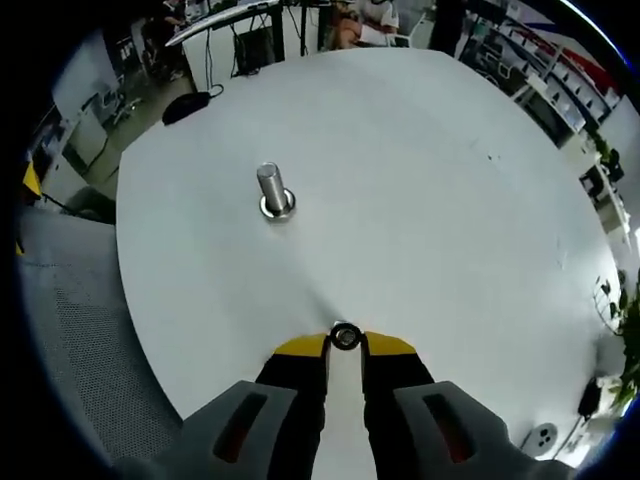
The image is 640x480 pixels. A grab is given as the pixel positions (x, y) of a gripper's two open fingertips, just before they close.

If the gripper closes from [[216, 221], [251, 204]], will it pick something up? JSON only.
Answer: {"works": false, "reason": "misses"}

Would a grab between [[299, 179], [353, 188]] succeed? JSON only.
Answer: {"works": false, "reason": "misses"}

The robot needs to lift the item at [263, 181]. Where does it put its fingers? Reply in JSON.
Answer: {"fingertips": [[255, 198], [291, 183]]}

